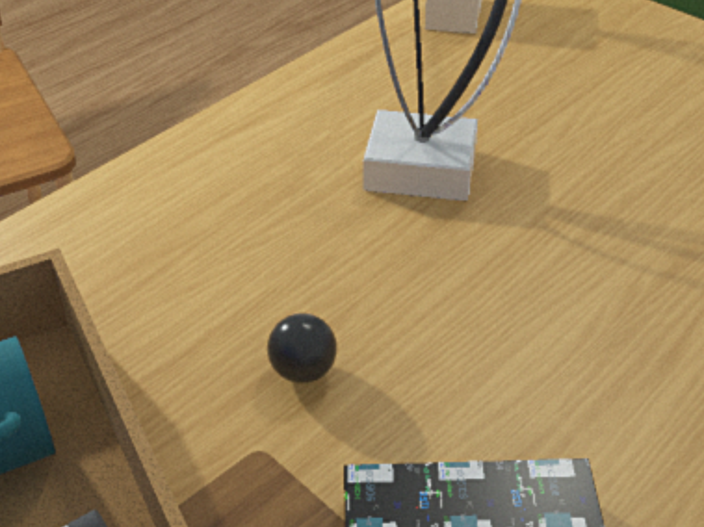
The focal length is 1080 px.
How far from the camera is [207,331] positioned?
0.87 metres

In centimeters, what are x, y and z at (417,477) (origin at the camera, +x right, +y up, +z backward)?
(4.3, -14.1, -71.3)

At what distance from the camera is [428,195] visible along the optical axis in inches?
39.04

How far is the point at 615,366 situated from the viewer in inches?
32.99

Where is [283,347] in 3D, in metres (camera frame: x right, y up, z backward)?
(-0.051, -0.062, -0.796)

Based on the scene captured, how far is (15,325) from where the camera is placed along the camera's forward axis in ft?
2.78

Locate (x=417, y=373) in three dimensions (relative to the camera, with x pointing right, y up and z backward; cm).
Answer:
(5.0, -8.5, -83.4)

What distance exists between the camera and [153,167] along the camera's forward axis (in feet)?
3.39

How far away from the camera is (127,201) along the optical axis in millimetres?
995

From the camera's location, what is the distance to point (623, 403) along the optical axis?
810mm

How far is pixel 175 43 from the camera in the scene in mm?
2864

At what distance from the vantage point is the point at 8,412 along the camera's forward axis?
70.8 centimetres
